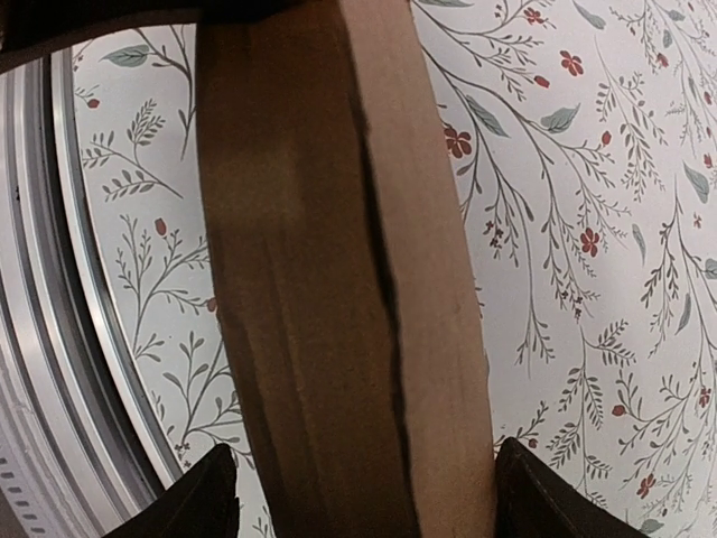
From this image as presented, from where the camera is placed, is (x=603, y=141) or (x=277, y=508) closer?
(x=277, y=508)

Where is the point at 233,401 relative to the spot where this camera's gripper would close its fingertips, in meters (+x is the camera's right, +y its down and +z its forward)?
(-0.061, 0.011, 0.073)

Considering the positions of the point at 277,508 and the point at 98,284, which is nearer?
the point at 277,508

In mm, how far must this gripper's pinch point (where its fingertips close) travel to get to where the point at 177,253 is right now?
127

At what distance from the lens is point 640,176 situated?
17.9cm

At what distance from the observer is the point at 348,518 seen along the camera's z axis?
7.5 cm

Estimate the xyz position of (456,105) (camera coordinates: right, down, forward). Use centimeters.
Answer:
(4.7, -7.9, 17.3)

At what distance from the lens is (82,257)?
6.48 inches

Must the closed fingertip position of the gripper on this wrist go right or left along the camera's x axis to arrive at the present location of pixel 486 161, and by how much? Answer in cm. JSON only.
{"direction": "right", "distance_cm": 6.0}

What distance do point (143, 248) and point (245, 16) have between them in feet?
0.42

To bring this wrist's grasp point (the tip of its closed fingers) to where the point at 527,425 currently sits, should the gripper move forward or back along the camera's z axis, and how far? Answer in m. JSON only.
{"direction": "forward", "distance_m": 0.082}

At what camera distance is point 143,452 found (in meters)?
0.17

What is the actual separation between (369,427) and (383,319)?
2.3cm

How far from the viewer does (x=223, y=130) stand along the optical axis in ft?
0.26

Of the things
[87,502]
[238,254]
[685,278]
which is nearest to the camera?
[238,254]

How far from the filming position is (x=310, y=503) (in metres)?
0.08

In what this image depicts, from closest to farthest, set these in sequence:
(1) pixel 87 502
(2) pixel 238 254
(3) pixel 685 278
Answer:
(2) pixel 238 254 → (1) pixel 87 502 → (3) pixel 685 278

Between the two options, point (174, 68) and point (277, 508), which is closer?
point (277, 508)

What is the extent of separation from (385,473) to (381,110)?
2.97 inches

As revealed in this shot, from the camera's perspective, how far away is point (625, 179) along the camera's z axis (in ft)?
0.58

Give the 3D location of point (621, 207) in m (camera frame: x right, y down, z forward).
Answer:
(0.146, -0.033, 0.178)

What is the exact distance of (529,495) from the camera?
0.231ft

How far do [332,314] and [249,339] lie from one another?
20 millimetres

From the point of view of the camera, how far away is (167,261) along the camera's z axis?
0.541 feet

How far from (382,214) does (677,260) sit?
22.2 centimetres

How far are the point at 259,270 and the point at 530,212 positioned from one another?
0.476 ft

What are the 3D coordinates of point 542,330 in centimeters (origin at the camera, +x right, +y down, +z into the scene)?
(9.2, 3.2, 17.5)
